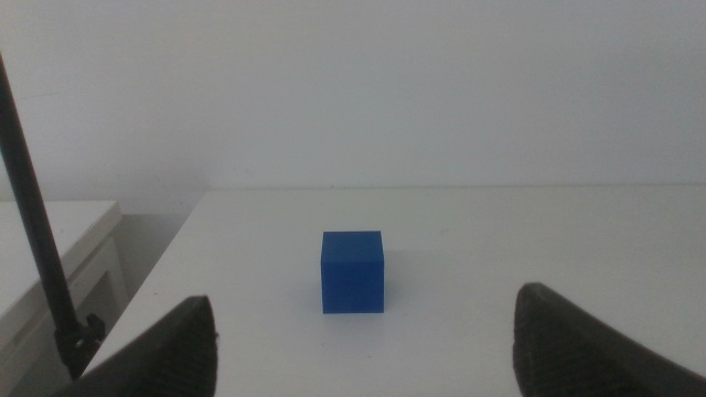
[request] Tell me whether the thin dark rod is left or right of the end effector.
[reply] Left.
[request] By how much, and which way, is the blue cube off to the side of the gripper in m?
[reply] Left: 0.005 m.
